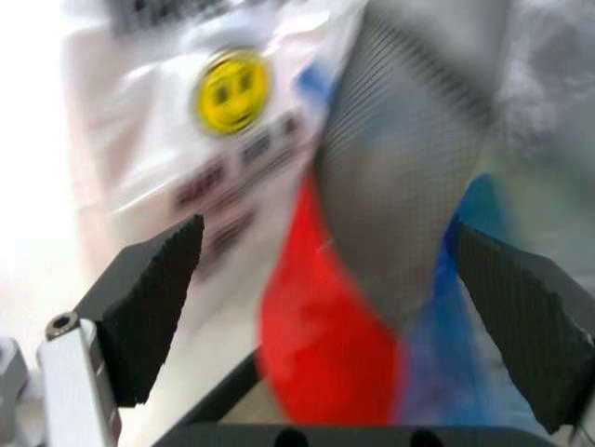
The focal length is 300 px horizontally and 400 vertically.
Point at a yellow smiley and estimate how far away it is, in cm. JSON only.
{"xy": [232, 92], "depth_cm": 34.5}
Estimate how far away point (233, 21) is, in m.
0.335
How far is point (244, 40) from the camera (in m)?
0.348
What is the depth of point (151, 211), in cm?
29.2
